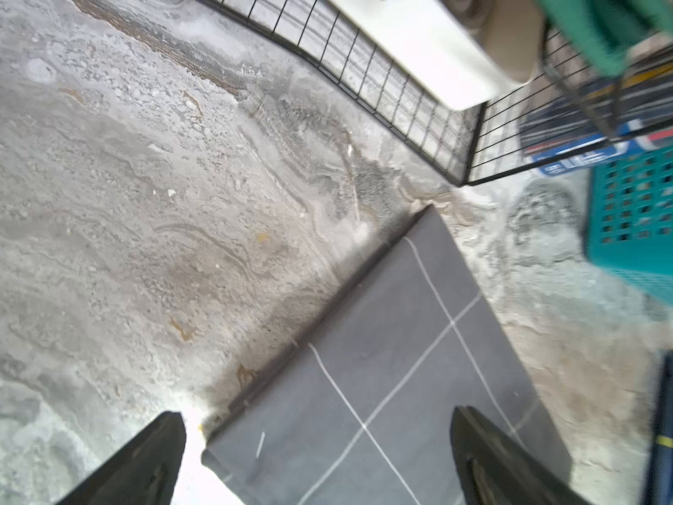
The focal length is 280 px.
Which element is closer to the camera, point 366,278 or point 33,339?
point 33,339

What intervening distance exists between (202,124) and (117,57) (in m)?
0.046

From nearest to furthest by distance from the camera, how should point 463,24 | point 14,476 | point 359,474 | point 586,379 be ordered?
1. point 14,476
2. point 463,24
3. point 359,474
4. point 586,379

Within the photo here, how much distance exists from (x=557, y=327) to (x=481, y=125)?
19.0cm

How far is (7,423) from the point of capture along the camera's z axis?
107 mm

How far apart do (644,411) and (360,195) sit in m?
0.423

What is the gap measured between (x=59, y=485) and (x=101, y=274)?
0.087 meters

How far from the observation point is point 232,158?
15.3 cm

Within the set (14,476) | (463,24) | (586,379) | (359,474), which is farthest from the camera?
(586,379)

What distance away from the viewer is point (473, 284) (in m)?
0.230

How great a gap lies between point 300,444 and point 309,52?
22.0cm

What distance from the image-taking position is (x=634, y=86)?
0.659ft

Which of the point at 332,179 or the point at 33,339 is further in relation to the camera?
the point at 332,179

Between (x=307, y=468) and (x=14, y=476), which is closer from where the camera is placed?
(x=14, y=476)

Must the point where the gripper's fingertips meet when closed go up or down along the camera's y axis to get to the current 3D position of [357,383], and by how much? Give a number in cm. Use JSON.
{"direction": "down", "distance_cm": 2.6}

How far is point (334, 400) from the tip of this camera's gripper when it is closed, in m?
0.085

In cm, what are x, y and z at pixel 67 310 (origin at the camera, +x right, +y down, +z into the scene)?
(-12.0, 2.4, 11.8)

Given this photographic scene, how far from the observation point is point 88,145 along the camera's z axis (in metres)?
0.125

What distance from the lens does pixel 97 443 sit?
0.394 ft

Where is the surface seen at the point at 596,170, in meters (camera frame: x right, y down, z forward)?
(0.263, -0.078, 0.305)

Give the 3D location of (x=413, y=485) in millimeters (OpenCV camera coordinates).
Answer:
(53, 150, 195)

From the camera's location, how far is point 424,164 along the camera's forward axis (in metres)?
0.213

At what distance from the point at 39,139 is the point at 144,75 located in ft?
0.176

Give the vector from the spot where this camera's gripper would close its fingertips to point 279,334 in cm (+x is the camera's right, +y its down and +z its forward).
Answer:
(-2.7, -0.7, 6.6)

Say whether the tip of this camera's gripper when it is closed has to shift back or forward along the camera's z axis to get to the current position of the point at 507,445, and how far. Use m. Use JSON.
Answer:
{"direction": "back", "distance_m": 0.021}

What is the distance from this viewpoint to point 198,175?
0.145m

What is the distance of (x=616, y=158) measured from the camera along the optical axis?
0.232m
